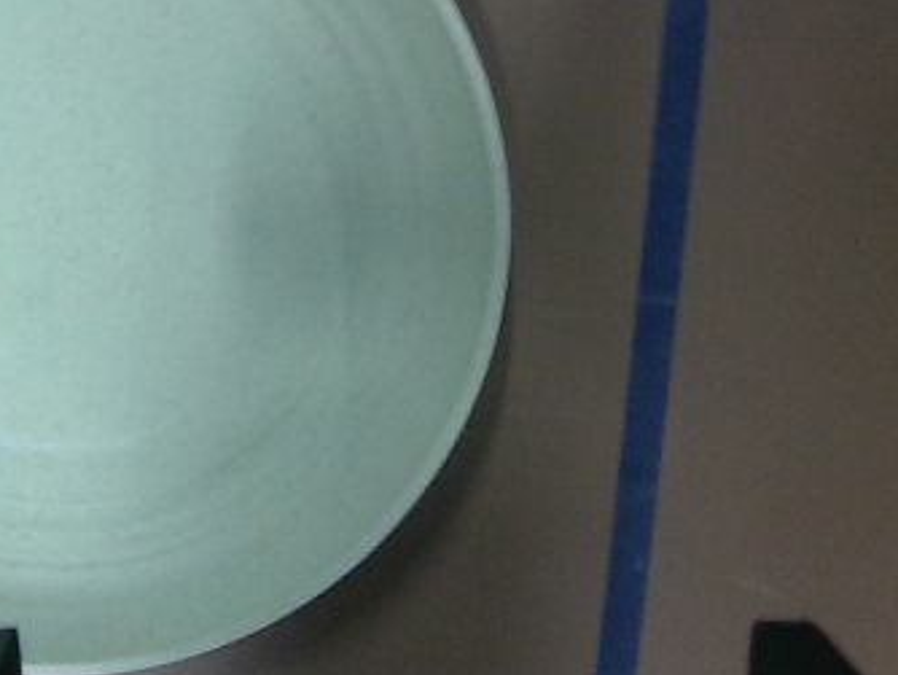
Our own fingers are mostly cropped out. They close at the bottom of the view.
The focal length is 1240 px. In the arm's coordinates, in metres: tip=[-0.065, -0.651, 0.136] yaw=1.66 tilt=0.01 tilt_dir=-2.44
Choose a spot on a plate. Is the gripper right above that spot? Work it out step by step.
Plate: pixel (170, 73)
Where the gripper would land: (339, 414)
Error right in the picture ~ -0.037 m
Error up in the picture ~ 0.078 m
Picture right, in the arm's axes = (cos(yaw), sin(yaw)) = (cos(1.66), sin(1.66)) = (-0.089, 0.996)
Picture up, in the arm's axes = (-sin(yaw), cos(yaw)) = (-0.996, -0.089)
Move = error right * picture right + error up * picture up = -0.037 * (-0.089, 0.996) + 0.078 * (-0.996, -0.089) = (-0.074, -0.044) m
Target = tip + move = (-0.065, -0.651) + (-0.074, -0.044) = (-0.139, -0.695) m
Length of the move = sqrt((-0.074)**2 + (-0.044)**2) = 0.086 m
Lined up (within 0.02 m)? 0.086 >= 0.02, so no
